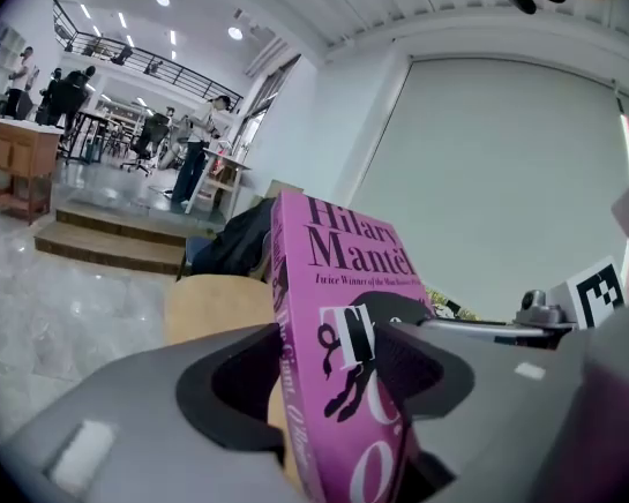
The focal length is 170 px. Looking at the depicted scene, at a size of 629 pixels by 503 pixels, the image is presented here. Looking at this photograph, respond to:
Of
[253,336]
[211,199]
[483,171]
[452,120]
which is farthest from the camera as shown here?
[211,199]

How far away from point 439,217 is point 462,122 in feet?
2.161

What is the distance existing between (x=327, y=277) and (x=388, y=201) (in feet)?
3.610

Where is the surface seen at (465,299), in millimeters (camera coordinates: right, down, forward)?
(743, 254, 675)

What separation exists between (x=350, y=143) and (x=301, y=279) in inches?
49.38

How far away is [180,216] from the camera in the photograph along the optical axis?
158.6 cm

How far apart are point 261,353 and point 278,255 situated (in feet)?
0.199

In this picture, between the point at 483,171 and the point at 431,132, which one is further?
the point at 431,132

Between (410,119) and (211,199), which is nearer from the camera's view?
(410,119)

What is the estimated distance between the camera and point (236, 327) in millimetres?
519

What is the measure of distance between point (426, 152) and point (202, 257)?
1434 mm

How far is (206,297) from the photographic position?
1.896 feet

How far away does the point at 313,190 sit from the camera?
1275 mm

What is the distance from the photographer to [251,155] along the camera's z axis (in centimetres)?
248.8

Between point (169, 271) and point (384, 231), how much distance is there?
62.02 inches

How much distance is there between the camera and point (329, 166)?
1185mm

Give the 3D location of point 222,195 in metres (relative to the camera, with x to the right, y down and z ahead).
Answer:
(-1.419, -0.833, 2.432)

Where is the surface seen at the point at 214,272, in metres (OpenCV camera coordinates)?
(-0.503, 0.111, 0.818)

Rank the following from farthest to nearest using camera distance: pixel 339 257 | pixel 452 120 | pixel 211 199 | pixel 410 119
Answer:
pixel 211 199
pixel 410 119
pixel 452 120
pixel 339 257

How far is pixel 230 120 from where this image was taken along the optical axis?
4505 millimetres

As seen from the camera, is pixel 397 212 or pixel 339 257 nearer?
pixel 339 257

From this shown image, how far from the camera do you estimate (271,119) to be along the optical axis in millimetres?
2216

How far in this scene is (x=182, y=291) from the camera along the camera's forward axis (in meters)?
0.542
